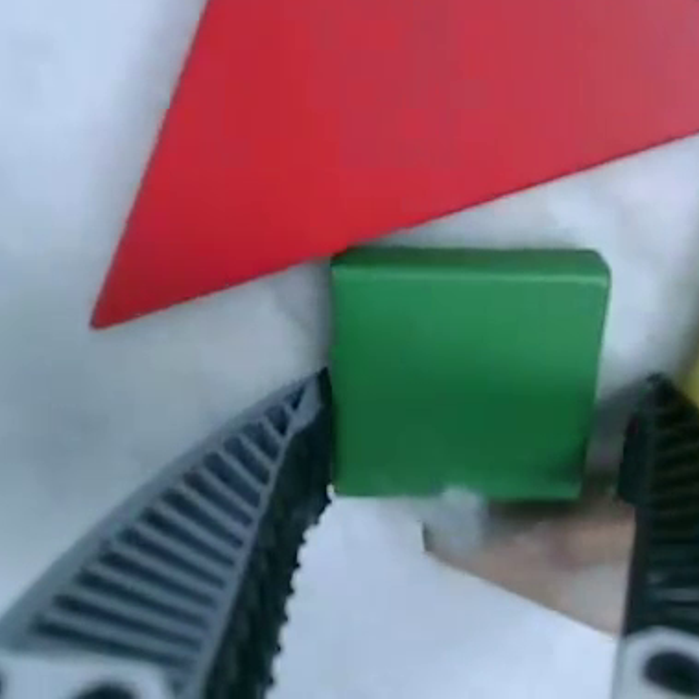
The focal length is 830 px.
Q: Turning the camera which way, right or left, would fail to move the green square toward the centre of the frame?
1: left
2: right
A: 1
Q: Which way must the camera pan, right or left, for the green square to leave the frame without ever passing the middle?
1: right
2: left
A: 2
